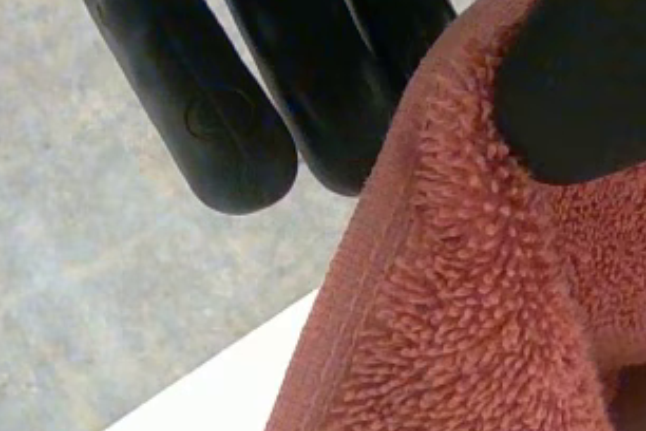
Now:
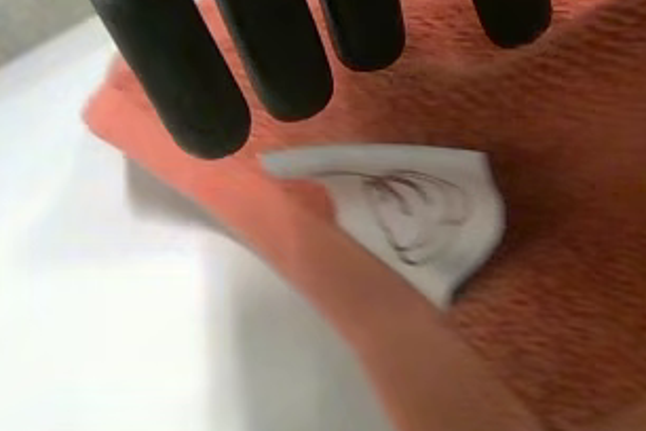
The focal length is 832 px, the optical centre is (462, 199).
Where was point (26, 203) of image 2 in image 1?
out of view
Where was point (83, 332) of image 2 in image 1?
out of view
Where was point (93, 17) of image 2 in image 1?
[189, 378]
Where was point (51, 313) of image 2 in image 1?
out of view
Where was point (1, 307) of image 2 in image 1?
out of view
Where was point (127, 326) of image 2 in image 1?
out of view
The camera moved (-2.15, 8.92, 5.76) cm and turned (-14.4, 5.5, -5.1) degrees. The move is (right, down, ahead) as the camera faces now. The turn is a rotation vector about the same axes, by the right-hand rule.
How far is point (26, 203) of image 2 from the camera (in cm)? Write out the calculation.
Match in image 1: out of view, so can't triangulate
Estimated depth ≈ 34.3 cm
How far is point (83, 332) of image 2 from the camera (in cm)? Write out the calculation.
Match in image 1: out of view, so can't triangulate
Estimated depth ≈ 22.8 cm
